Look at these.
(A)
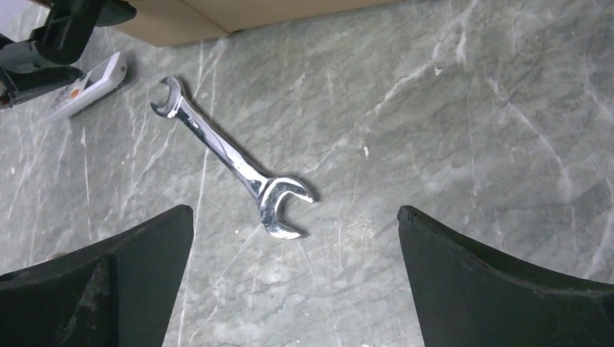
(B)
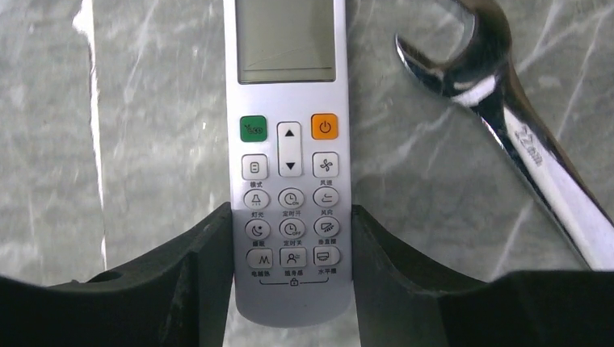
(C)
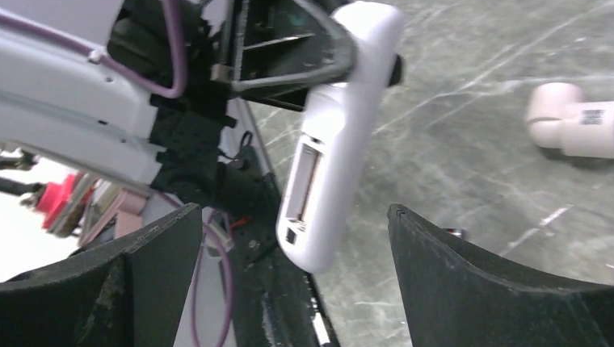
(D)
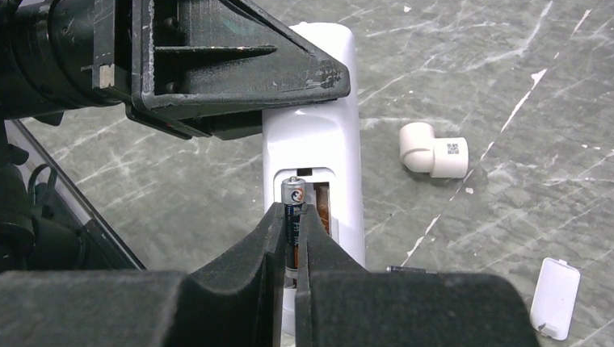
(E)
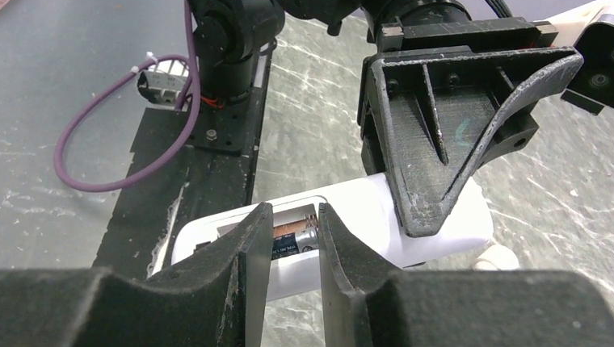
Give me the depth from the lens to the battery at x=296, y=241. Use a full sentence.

The distance between the lens and the battery at x=296, y=241 is 15.2 cm.

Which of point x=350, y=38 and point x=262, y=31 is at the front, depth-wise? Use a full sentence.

Between point x=262, y=31 and point x=350, y=38, the nearer to the camera turns out to be point x=262, y=31.

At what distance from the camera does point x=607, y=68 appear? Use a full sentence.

Judging by eye, point x=607, y=68 is 18.6 cm from the camera.

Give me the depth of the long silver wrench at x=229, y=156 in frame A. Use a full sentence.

Along the camera's viewing axis, the long silver wrench at x=229, y=156 in frame A is 30.5 cm out.

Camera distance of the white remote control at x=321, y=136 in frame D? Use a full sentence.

The distance from the camera to the white remote control at x=321, y=136 in frame D is 15.1 cm.

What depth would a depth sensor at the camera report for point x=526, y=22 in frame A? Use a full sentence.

Seen from the camera, point x=526, y=22 in frame A lies at a depth of 21.1 cm.

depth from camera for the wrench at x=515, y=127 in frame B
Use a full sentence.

Looking through the camera, the wrench at x=515, y=127 in frame B is about 14.0 cm away.

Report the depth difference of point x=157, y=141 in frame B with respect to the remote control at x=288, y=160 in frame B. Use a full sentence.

Along the optical axis, point x=157, y=141 in frame B is offset behind the remote control at x=288, y=160 in frame B by 2.8 cm.

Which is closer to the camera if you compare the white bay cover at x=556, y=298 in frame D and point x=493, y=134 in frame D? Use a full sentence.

Of the white bay cover at x=556, y=298 in frame D and point x=493, y=134 in frame D, the camera is closer to the white bay cover at x=556, y=298 in frame D.

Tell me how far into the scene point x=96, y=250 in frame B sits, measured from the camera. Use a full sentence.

The distance from the camera to point x=96, y=250 in frame B is 16.6 cm.

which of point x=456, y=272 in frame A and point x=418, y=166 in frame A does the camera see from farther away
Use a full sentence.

Comparing point x=418, y=166 in frame A and point x=456, y=272 in frame A, the more distant object is point x=418, y=166 in frame A.

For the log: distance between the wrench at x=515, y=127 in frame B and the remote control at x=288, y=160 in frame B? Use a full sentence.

The distance of the wrench at x=515, y=127 in frame B from the remote control at x=288, y=160 in frame B is about 9.2 cm.

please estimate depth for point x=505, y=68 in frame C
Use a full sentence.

Looking through the camera, point x=505, y=68 in frame C is about 31.9 cm away.

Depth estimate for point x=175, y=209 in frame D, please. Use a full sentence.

Along the camera's viewing axis, point x=175, y=209 in frame D is 36.4 cm out.

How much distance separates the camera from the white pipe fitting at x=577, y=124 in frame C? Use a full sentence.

From where the picture was taken, the white pipe fitting at x=577, y=124 in frame C is about 22.8 cm away.

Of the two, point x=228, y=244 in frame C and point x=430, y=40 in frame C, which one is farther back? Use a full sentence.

Comparing point x=228, y=244 in frame C with point x=430, y=40 in frame C, the object at greater depth is point x=228, y=244 in frame C.

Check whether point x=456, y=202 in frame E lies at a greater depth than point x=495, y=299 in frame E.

Yes

